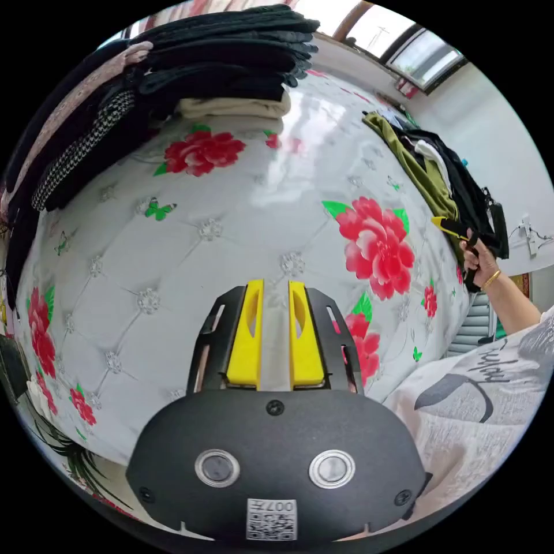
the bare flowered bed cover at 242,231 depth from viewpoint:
19 cm.
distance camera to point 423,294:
26 cm.
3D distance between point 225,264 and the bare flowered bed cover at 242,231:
5 cm.
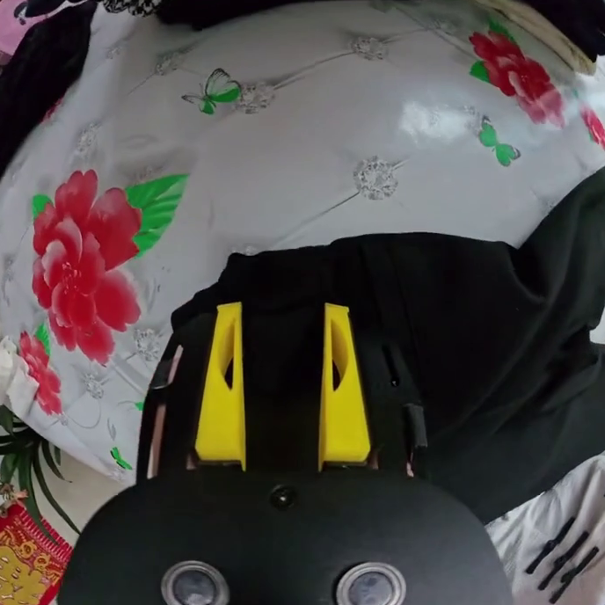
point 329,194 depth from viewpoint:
17 cm.
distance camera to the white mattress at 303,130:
16 cm.
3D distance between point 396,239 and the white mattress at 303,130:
11 cm.
